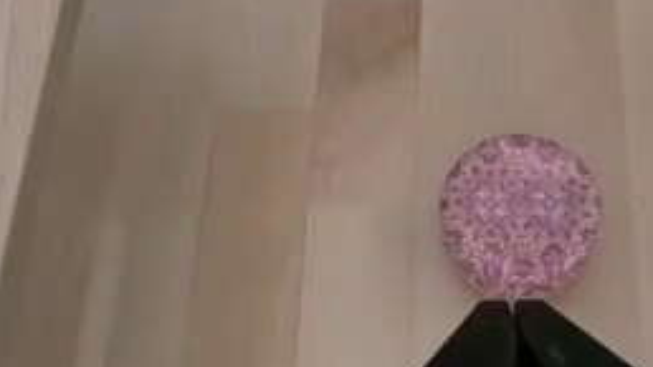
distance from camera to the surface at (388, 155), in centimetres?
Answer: Around 36.8 centimetres.
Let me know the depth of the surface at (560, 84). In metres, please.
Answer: Looks like 0.367 metres.
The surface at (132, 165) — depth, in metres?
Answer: Looks like 0.389 metres.
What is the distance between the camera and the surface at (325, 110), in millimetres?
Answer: The depth is 383 millimetres.
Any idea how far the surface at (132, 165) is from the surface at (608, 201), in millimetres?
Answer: Looks like 215 millimetres.
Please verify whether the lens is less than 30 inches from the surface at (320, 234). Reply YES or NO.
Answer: YES.
